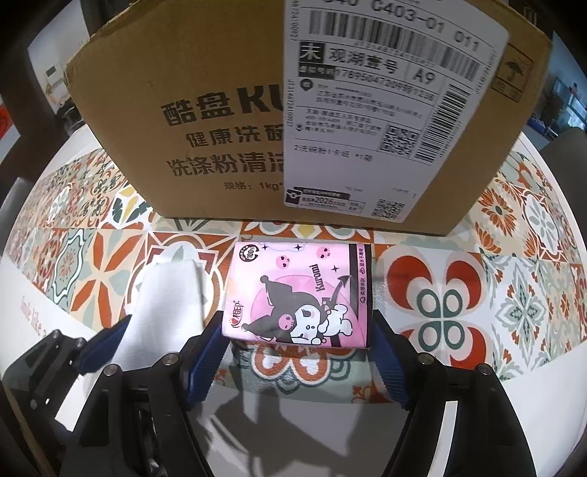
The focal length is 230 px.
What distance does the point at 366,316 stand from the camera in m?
0.091

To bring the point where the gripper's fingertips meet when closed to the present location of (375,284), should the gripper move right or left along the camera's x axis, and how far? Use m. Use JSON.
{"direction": "right", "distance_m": 0.046}

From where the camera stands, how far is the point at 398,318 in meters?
0.118

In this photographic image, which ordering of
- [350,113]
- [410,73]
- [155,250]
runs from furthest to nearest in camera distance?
[155,250]
[350,113]
[410,73]

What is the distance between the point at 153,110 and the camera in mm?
72

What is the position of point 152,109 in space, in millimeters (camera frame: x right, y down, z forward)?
(-65, -65, 71)

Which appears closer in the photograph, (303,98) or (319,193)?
(303,98)

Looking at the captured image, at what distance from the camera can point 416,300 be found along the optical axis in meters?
0.122

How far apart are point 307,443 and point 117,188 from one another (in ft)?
1.007

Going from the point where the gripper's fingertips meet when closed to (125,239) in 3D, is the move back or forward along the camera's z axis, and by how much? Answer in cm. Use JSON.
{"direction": "forward", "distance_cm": 3.3}

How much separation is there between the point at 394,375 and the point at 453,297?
0.270 feet

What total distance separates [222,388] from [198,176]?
0.120 meters

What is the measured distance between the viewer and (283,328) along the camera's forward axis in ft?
0.307

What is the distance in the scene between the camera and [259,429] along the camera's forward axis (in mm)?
95

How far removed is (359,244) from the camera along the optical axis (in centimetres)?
10.5

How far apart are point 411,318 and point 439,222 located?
6.3cm

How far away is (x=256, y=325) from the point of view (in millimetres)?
95

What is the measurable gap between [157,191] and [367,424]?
19.3cm

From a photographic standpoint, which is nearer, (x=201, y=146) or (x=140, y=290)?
(x=201, y=146)

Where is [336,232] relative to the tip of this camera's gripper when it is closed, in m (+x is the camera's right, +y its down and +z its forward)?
(0.025, -0.050, 0.018)

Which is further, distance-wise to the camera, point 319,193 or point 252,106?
point 319,193

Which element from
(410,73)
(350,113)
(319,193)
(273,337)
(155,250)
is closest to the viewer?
(410,73)

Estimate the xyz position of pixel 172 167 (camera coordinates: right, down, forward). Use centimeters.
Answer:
(-7.0, -4.8, 10.8)

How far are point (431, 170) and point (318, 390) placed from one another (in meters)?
0.125

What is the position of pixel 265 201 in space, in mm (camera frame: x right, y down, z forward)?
(-18, -30, 130)

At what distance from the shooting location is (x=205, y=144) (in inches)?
3.63

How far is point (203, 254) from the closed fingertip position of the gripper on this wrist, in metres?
0.077
